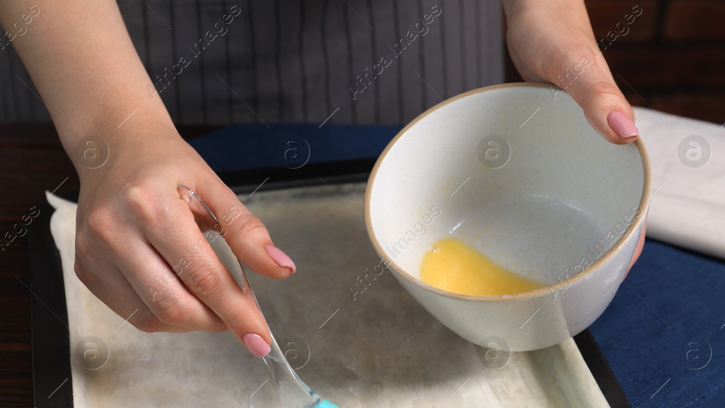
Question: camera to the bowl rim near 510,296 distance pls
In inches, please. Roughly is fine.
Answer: I'd estimate 17 in.

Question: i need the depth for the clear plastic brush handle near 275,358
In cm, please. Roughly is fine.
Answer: It's about 47 cm away.

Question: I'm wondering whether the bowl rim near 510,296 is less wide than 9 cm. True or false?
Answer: False.

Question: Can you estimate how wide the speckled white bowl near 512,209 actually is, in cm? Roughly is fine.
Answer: I'd say 15 cm.

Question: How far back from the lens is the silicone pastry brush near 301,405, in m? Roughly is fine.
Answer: The camera is 0.47 m from the silicone pastry brush near 301,405.

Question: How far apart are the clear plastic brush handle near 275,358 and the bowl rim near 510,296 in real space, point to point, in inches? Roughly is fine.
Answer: They're about 5 in apart.

